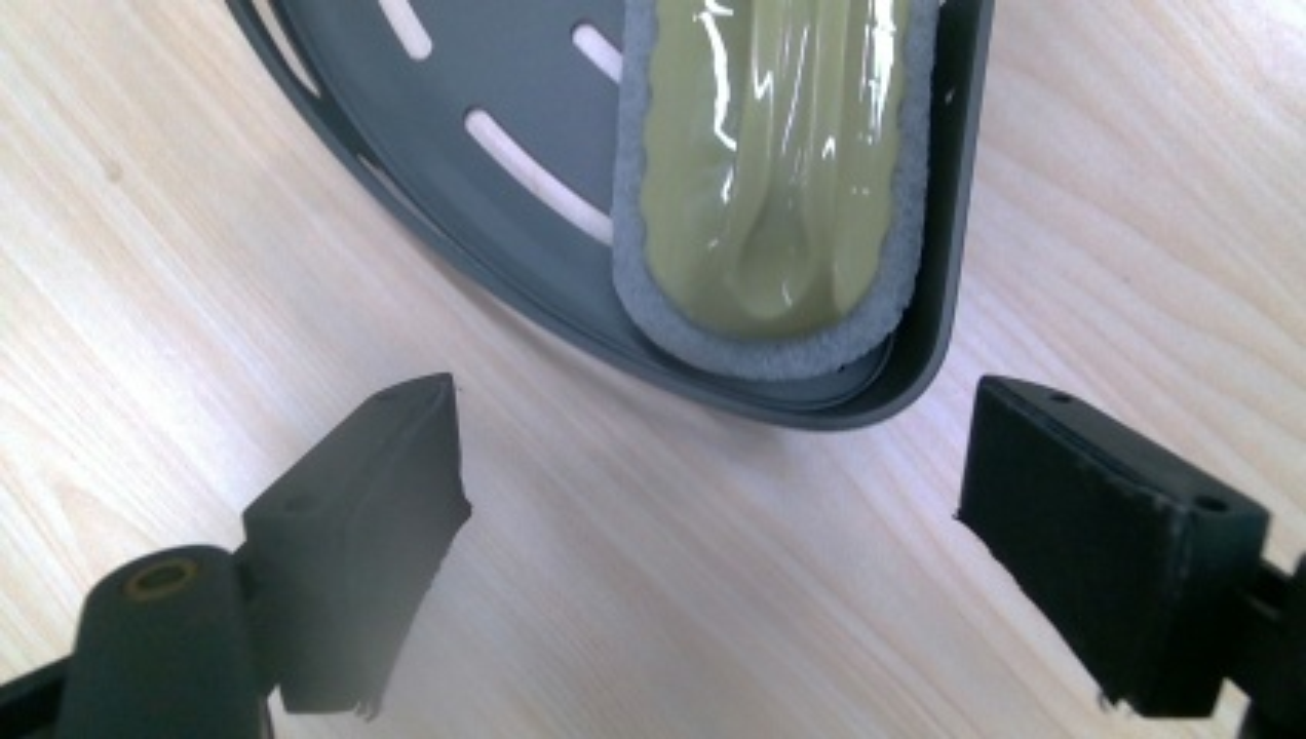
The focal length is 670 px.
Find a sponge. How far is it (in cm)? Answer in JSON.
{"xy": [746, 343], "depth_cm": 17.8}
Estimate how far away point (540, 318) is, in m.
0.19
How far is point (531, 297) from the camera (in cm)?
19.5
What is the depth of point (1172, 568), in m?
0.06
